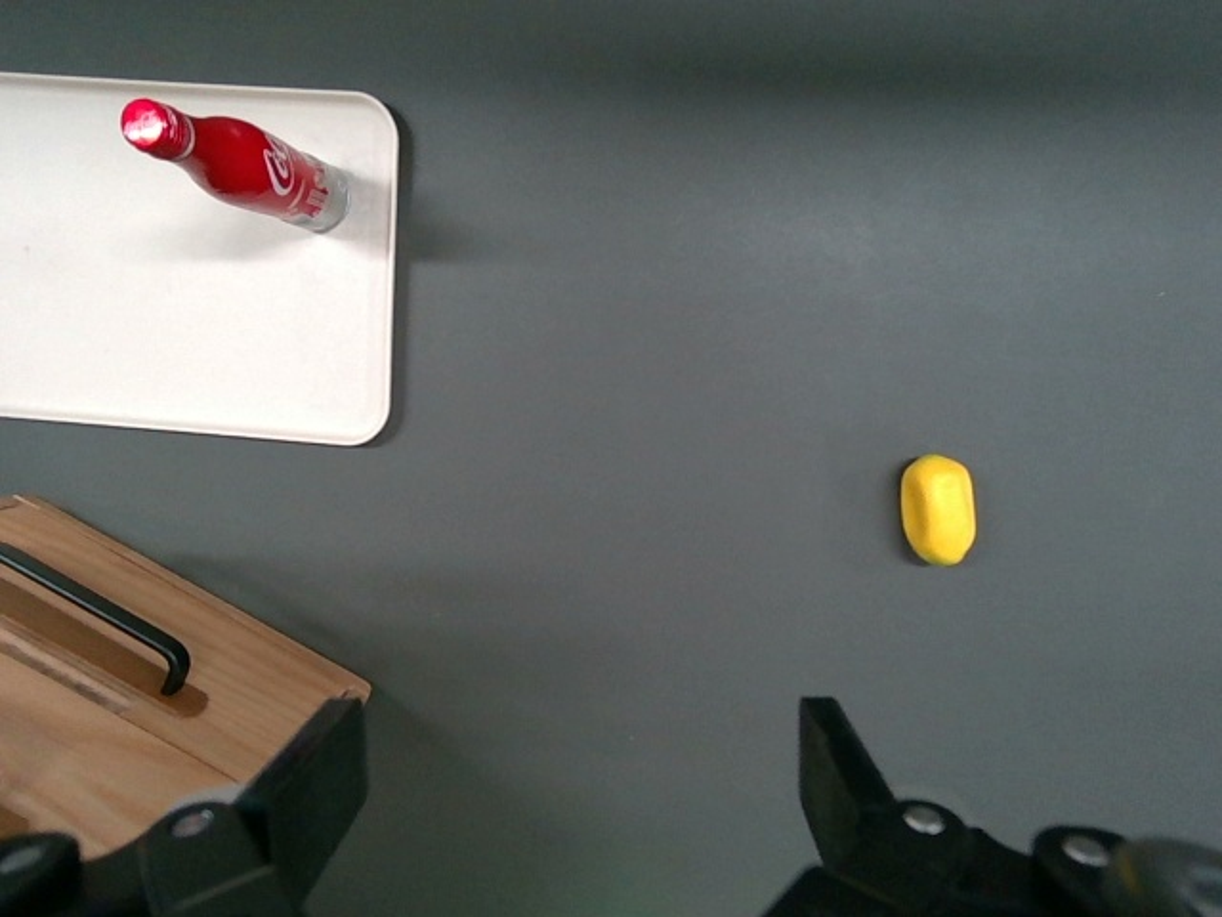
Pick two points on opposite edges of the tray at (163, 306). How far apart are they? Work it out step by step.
Physical size ≈ 26.4 cm
Edge pixels: (184, 430), (203, 86)
Size in pixels = √((203 − 184)² + (430 − 86)²) = 345 px
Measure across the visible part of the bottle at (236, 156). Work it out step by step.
Physical size ≈ 5.0 cm
Edge pixels: (217, 197), (253, 124)
Size in pixels = √((253 − 217)² + (197 − 124)²) = 81 px
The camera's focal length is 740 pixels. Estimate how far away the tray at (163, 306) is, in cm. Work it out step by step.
Depth = focal length × physical size / size in pixels = 740 × 26.4 / 345 = 56.6 cm
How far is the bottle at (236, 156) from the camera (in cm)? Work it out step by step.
Depth = focal length × physical size / size in pixels = 740 × 5.0 / 81 = 45.7 cm
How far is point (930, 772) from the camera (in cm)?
59.1
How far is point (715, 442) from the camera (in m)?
0.567
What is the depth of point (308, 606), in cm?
60.0
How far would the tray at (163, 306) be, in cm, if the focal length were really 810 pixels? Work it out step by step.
Depth = focal length × physical size / size in pixels = 810 × 26.4 / 345 = 62.0 cm
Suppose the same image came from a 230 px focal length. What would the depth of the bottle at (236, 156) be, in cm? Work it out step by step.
Depth = focal length × physical size / size in pixels = 230 × 5.0 / 81 = 14.2 cm
